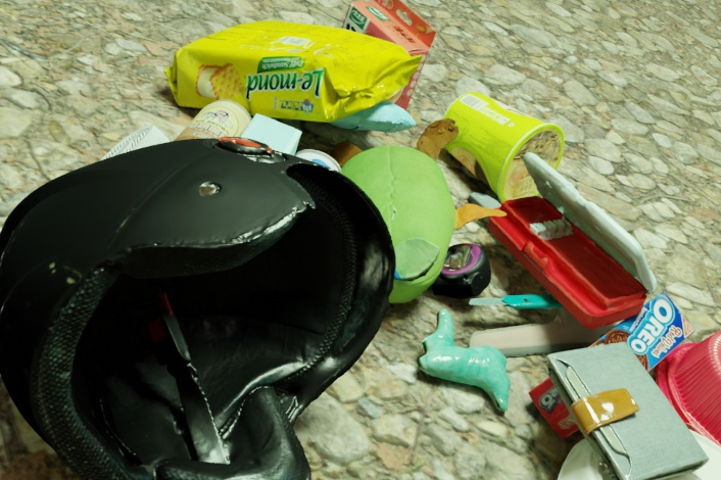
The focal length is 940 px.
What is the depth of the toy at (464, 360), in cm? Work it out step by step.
Opposite edges: (422, 341), (510, 385)
Real span ≈ 9.0 cm
Span in pixels = √((510 - 422)² + (385 - 341)²) = 98 px
Depth = focal length × real span / span in pixels = 940 × 9.0 / 98 = 86.3 cm
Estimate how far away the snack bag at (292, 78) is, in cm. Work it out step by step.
Opposite edges: (173, 57), (408, 83)
Real span ≈ 25.7 cm
Span in pixels = √((408 - 173)² + (83 - 57)²) = 236 px
Depth = focal length × real span / span in pixels = 940 × 25.7 / 236 = 102.4 cm
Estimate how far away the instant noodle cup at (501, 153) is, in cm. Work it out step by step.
Opposite edges: (443, 116), (559, 164)
Real span ≈ 15.1 cm
Span in pixels = √((559 - 443)² + (164 - 116)²) = 126 px
Depth = focal length × real span / span in pixels = 940 × 15.1 / 126 = 112.7 cm
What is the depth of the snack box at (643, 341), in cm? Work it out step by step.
Opposite edges: (543, 417), (680, 310)
Real span ≈ 16.9 cm
Span in pixels = √((680 - 543)² + (417 - 310)²) = 174 px
Depth = focal length × real span / span in pixels = 940 × 16.9 / 174 = 91.3 cm
